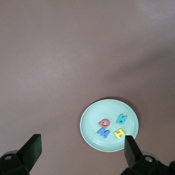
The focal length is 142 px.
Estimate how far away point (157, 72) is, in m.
0.461
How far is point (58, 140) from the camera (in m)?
0.538
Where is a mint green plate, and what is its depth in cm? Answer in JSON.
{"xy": [91, 127], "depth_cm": 51.4}
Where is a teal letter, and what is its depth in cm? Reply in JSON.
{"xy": [121, 118], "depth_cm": 49.4}
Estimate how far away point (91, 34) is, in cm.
44.6
